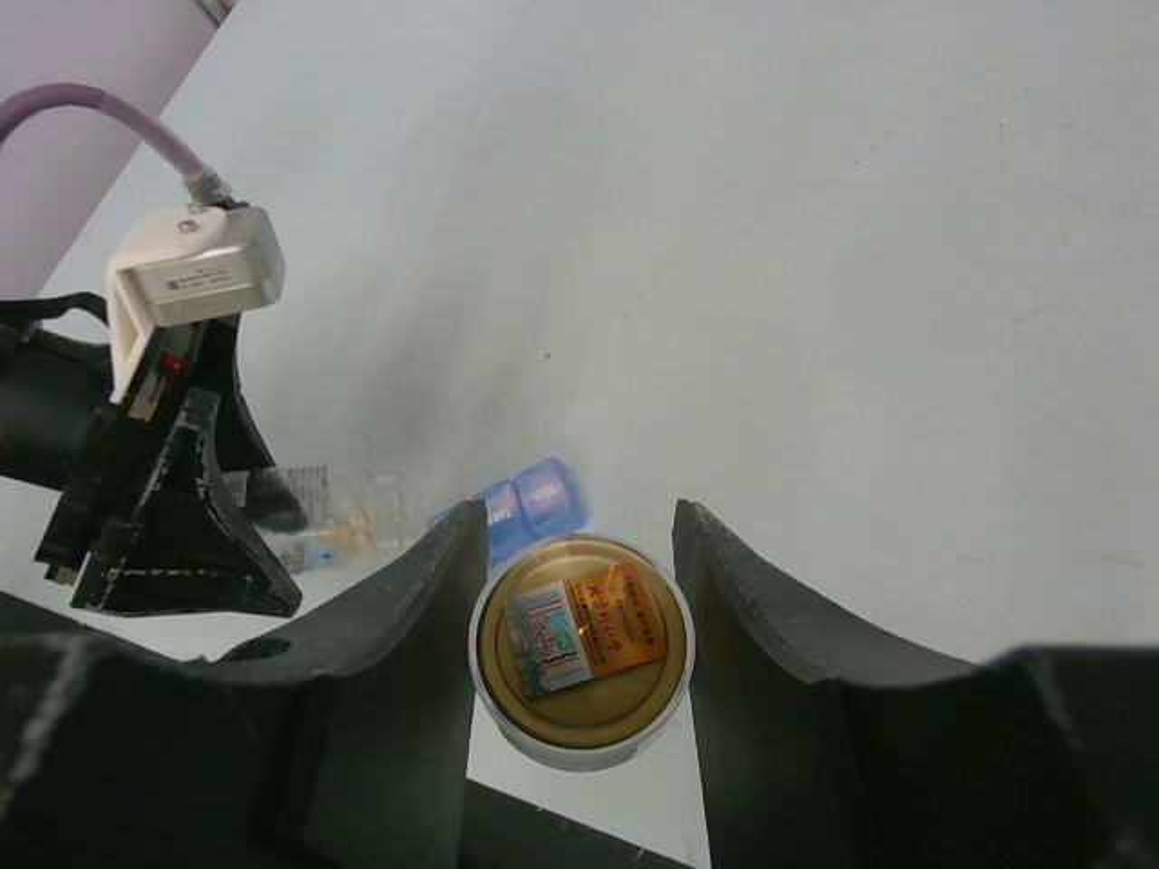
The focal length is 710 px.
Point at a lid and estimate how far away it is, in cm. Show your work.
Position in the image: (598, 714)
Opposite edges: (581, 536), (581, 748)
Apparent size = 748 - 536 = 212 px
True size ≈ 3.5 cm
Depth = focal length * true size / apparent size = 710 * 3.5 / 212 = 11.7 cm
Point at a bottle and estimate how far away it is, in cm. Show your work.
Position in the image: (319, 516)
Opposite edges: (254, 524), (405, 506)
Apparent size = sqrt((405 - 254)^2 + (524 - 506)^2) = 152 px
True size ≈ 6.4 cm
Depth = focal length * true size / apparent size = 710 * 6.4 / 152 = 29.9 cm
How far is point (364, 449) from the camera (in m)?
0.469
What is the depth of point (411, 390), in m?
0.477
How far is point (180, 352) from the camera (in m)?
0.255
